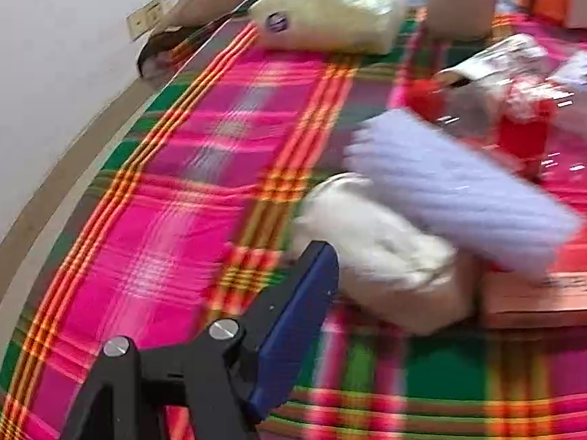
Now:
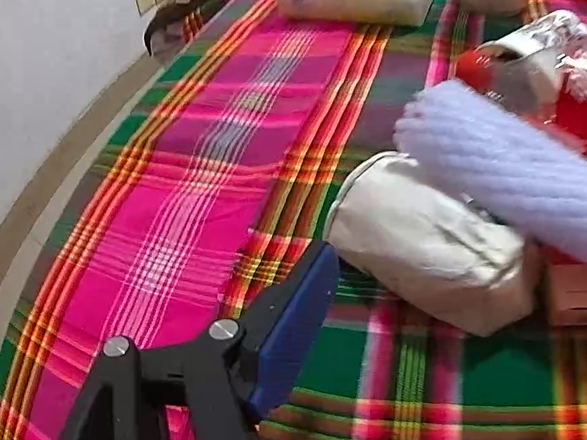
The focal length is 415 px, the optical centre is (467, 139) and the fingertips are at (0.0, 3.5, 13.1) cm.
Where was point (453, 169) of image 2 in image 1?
[393, 188]
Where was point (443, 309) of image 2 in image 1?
[386, 311]
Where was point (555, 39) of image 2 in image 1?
[508, 62]
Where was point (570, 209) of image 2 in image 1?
[493, 222]
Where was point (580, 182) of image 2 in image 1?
[503, 198]
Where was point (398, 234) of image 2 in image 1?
[345, 245]
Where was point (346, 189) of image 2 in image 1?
[304, 207]
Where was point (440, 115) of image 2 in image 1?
[382, 141]
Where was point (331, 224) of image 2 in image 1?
[294, 237]
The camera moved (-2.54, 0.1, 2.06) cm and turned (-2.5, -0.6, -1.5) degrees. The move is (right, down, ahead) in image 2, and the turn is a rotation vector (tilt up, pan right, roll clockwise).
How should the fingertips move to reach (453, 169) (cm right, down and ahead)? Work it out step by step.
In image 1: (393, 188)
Lens distortion: small
Without the rotation = (393, 188) rotated by (2.5, 0.6, 1.5) degrees = (397, 168)
Disparity in x = 397 - 453 = -56 px
Pixels from centre = 397 - 467 = -70 px
Depth = (focal length * move right - pixels from centre * move ahead) / disparity = (415 * (-2.54) - (-70) * 2.06) / (-56) = (-1054.1 - (-144.2)) / (-56) = -909.9 / (-56) = 16.2 cm
Right of the camera = (x - centre x) * depth / focal length = (453 - 467) * 16.2 / 415 = -0.5 cm
Down from the camera = (y - centre y) * depth / focal length = (169 - 139) * 16.2 / 415 = 1.2 cm
Offset = (right, down, depth) - fingertips = (-0.5, 1.2, 16.2) - (0.0, 3.5, 13.1) = (-0.5, -2.3, 3.1) cm
Between the fingers? no
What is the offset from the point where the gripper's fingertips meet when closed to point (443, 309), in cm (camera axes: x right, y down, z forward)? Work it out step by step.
In image 1: (386, 311)
Lens distortion: too large to triangulate
Depth: about 15.2 cm
Right of the camera: about -0.9 cm
Down from the camera: about 6.6 cm
Offset = (right, down, depth) - fingertips = (-0.9, 6.6, 15.2) - (0.0, 3.5, 13.1) = (-0.9, 3.1, 2.1) cm
Between the fingers? no
